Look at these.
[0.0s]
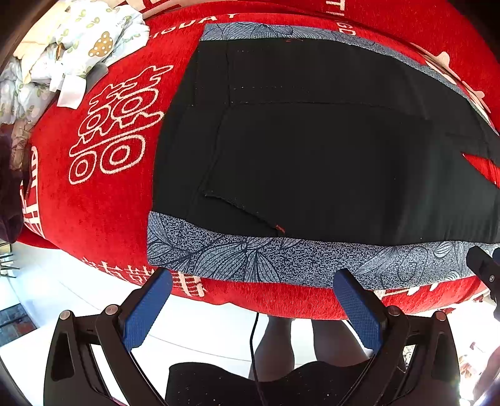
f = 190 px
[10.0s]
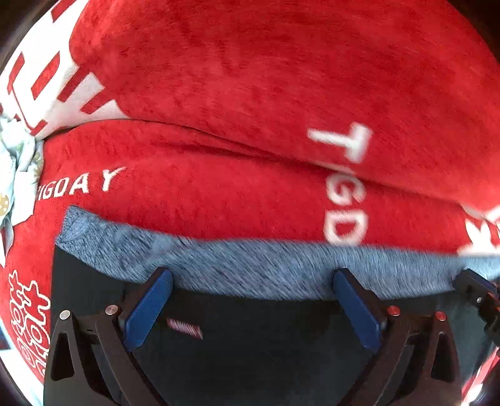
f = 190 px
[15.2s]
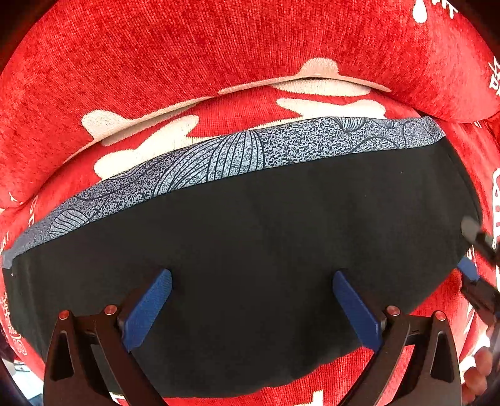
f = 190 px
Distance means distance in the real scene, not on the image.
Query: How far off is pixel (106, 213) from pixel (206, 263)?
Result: 10.2cm
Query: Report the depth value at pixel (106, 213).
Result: 13.1cm
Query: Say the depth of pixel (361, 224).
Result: 11.7cm
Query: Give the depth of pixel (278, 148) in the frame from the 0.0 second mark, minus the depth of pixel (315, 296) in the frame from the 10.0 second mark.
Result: 5.7cm
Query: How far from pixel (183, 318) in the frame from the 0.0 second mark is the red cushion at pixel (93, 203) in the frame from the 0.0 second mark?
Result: 74.5cm
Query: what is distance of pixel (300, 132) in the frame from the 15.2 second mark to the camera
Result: 13.4cm
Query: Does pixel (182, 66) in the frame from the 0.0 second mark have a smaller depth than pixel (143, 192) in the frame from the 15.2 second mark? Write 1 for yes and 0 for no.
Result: 0
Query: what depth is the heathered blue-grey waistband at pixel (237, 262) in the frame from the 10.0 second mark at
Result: 11.2cm
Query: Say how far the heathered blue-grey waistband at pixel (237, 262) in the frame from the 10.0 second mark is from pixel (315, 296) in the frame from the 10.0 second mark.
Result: 5.4cm
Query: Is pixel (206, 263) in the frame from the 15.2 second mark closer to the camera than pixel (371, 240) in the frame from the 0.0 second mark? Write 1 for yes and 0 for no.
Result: 1
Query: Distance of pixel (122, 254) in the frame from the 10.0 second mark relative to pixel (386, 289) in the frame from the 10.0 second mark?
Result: 19.3cm
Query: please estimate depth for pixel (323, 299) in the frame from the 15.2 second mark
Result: 10.5cm
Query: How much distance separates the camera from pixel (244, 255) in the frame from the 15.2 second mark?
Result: 11.5cm
